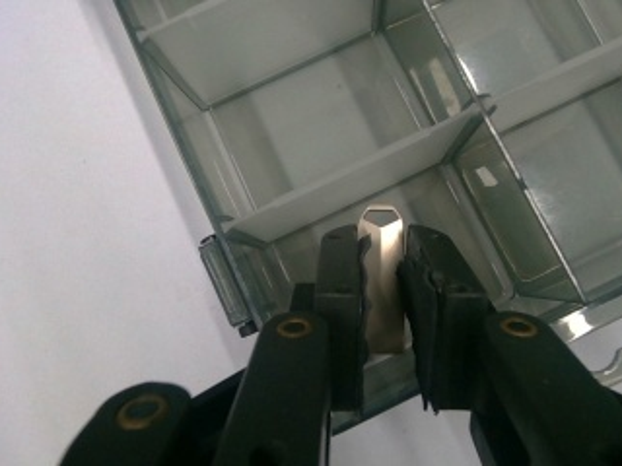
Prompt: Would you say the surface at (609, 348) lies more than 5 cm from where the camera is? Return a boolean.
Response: True

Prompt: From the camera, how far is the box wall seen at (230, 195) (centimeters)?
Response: 13.6 cm

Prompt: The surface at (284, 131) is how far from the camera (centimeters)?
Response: 13.6 cm

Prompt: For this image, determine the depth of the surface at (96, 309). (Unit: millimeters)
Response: 138 mm

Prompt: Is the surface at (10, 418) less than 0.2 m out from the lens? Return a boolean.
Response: True

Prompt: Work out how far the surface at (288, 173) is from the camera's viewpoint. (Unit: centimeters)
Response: 13.5 cm

